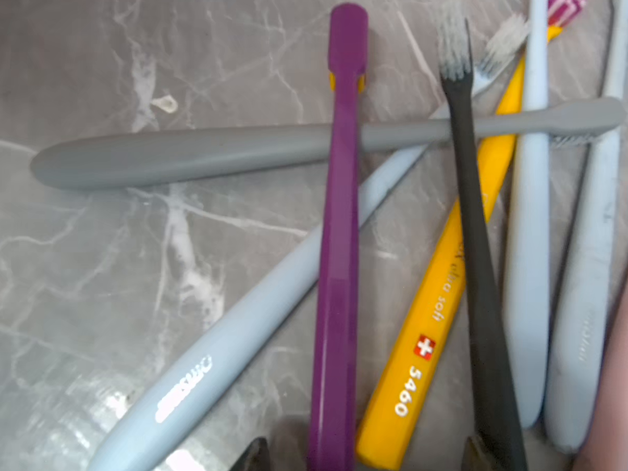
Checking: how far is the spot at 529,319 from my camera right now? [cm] 9.5
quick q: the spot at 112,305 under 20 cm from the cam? Yes.
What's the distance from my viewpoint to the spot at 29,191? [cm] 12.3
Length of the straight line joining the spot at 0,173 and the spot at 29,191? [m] 0.011
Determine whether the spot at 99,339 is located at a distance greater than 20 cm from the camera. No.
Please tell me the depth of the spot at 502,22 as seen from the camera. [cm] 13.4
